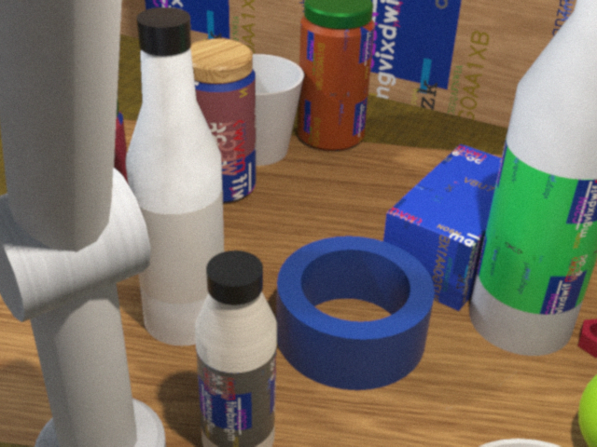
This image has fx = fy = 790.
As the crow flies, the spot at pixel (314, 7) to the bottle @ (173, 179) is 296 millimetres.
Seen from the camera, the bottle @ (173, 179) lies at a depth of 476 millimetres.
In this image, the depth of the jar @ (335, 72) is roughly 723 millimetres.
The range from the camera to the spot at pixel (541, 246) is 505 millimetres.
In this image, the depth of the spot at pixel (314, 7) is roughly 704 millimetres.
